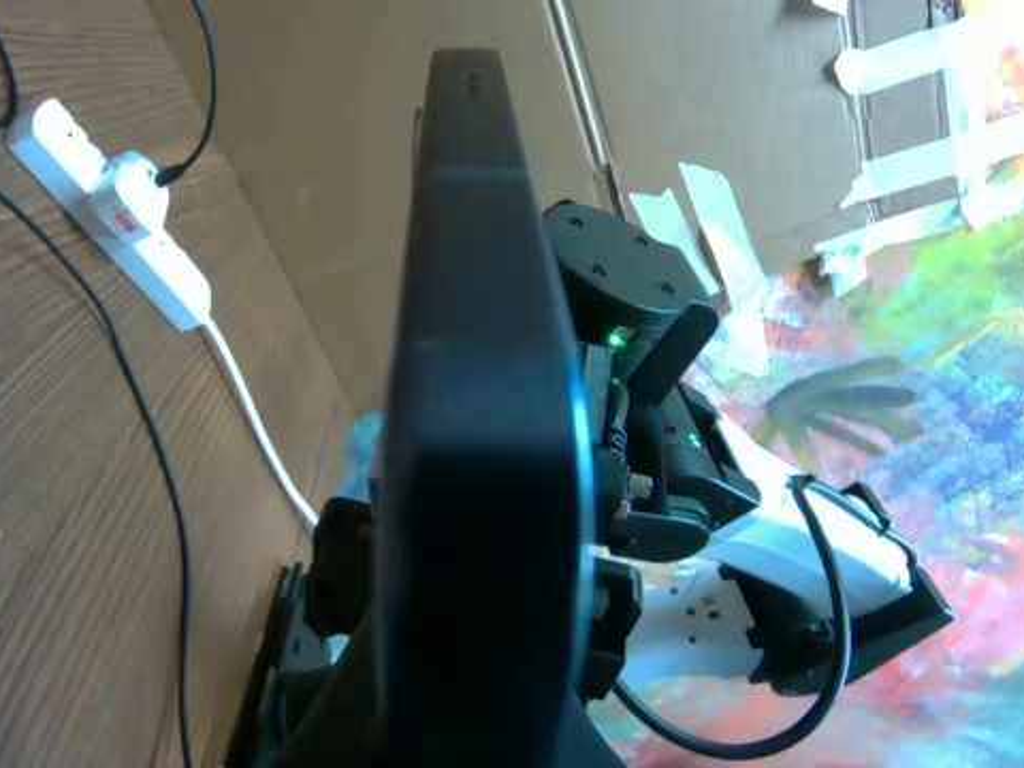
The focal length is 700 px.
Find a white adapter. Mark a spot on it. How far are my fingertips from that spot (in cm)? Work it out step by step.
Where the fingertips would meet: at (417, 630), depth ≈ 9.5 cm
White adapter: at (112, 195), depth ≈ 49.8 cm
Forward = object depth − fingertip depth = 49.8 − 9.5 = 40.3 cm
Right of the fingertips ≈ -22.5 cm
Down from the fingertips ≈ -17.1 cm
Straight-line distance = √(forward² + right² + down²) = √(40.3² + (-22.5)² + (-17.1)²) = 49.2 cm
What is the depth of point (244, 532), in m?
0.60
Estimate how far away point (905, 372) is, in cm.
98.4
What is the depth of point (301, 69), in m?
0.82
